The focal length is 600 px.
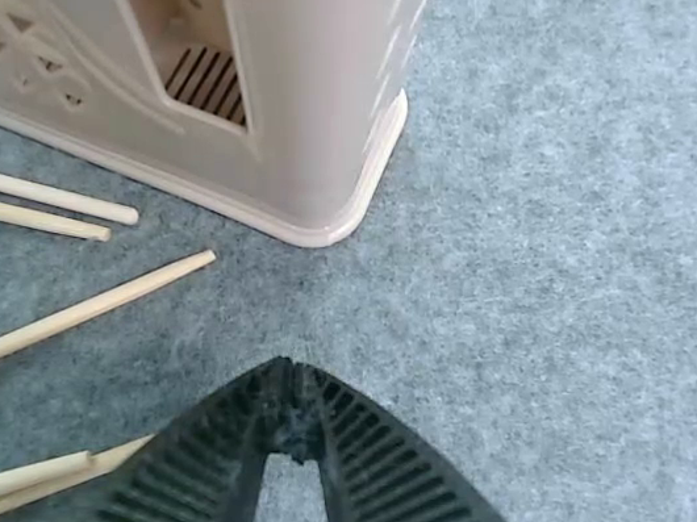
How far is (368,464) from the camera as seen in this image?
0.10 m

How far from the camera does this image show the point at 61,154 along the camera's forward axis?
0.19m

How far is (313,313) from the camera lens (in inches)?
7.06

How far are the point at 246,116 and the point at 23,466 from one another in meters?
0.12

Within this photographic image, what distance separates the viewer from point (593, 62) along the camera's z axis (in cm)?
21.5

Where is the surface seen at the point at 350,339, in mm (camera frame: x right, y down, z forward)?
(1, 23, 178)

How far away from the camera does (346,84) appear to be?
11.6 centimetres

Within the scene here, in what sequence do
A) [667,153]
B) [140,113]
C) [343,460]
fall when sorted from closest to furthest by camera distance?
[343,460] < [140,113] < [667,153]

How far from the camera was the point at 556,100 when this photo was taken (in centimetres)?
20.9

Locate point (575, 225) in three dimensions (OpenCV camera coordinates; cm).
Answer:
(7.1, -1.1, 19.4)

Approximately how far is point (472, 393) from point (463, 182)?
6.7cm

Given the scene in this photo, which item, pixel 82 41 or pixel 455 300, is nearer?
pixel 82 41

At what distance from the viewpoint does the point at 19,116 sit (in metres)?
0.18

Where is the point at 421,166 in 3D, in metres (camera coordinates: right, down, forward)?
(0.024, -0.031, 0.197)

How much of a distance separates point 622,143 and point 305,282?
0.12 meters

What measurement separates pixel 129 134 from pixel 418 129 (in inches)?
3.66

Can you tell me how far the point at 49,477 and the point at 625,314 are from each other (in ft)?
0.55

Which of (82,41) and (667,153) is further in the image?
(667,153)

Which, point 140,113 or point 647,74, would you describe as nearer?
point 140,113

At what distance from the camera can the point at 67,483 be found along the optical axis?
0.16 metres

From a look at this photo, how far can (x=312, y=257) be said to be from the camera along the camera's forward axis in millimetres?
185

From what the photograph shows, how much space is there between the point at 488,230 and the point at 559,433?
6.3cm

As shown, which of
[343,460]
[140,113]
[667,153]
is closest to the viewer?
[343,460]
